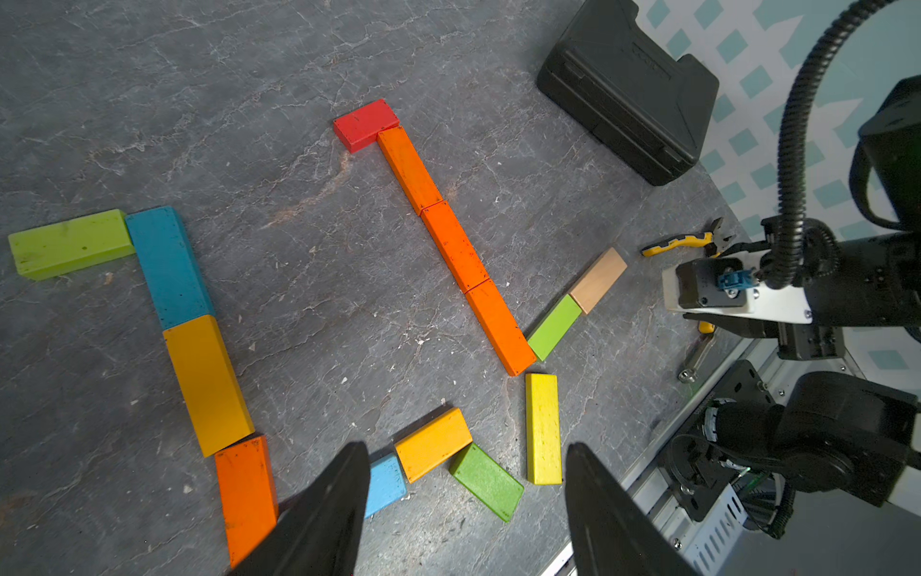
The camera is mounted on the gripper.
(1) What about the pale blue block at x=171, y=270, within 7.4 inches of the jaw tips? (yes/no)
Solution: no
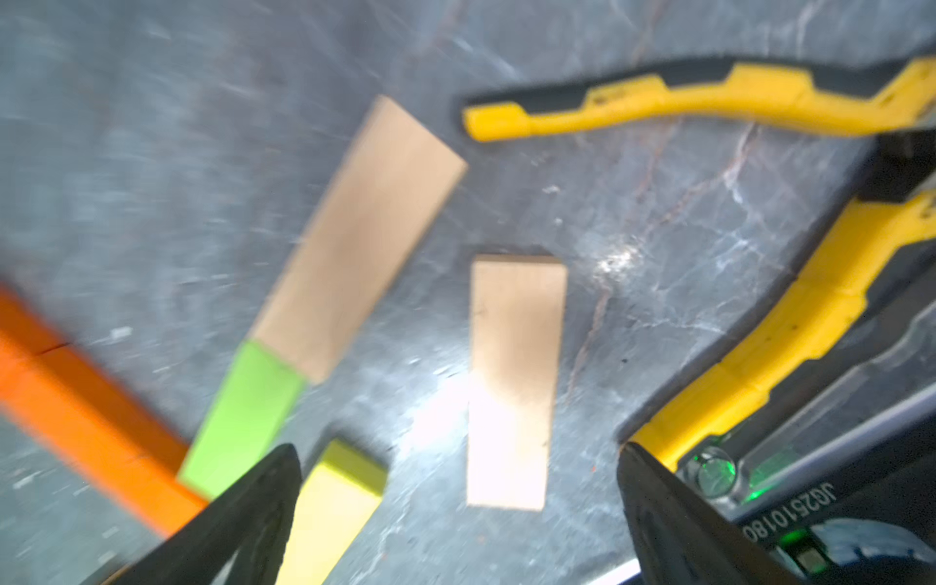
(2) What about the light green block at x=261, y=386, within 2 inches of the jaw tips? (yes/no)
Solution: no
